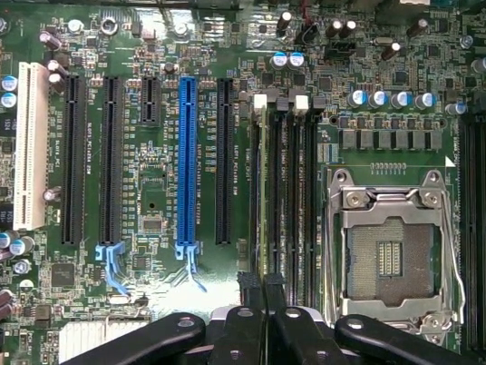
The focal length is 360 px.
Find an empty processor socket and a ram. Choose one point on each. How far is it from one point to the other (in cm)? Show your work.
Empty processor socket: pixel (393, 248), depth: about 20.5 cm
Ram: pixel (261, 192), depth: about 20.1 cm
Offset across the image: about 8.3 cm
Depth offset = 20.5 - 20.1 = 0.4 cm
Straight-line distance = sqrt(offset across the image^2 + depth offset^2) = sqrt(8.3^2 + 0.4^2) = 8.3 cm
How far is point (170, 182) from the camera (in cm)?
20.0
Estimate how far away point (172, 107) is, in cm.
20.2
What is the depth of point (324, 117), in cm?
20.8
